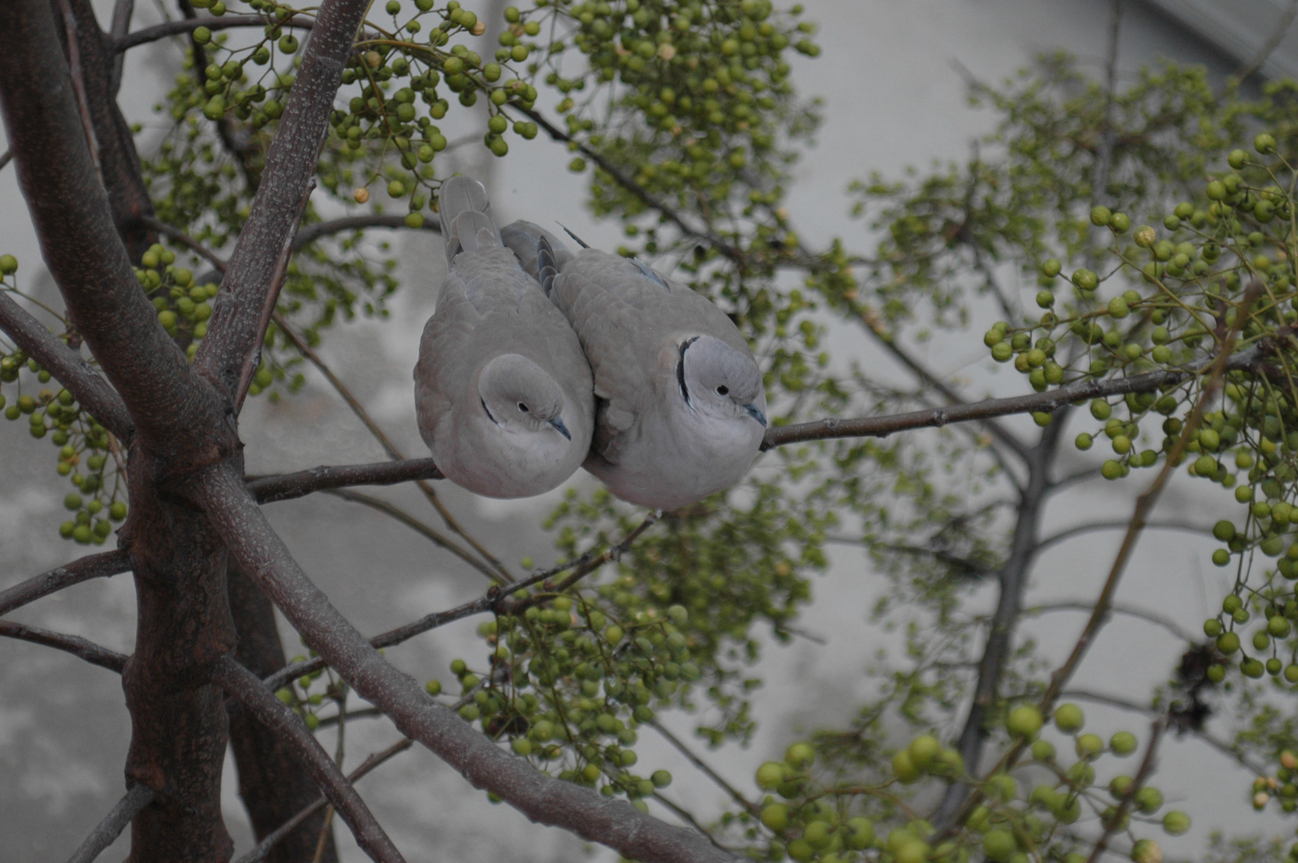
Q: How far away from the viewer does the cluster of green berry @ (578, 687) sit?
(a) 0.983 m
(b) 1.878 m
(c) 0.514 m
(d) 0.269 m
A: (a)
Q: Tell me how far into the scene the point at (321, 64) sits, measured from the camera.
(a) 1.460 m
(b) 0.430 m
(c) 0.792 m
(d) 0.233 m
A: (c)
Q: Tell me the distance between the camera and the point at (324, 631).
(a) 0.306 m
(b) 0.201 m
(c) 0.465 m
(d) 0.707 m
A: (d)
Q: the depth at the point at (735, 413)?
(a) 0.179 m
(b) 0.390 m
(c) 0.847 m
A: (c)
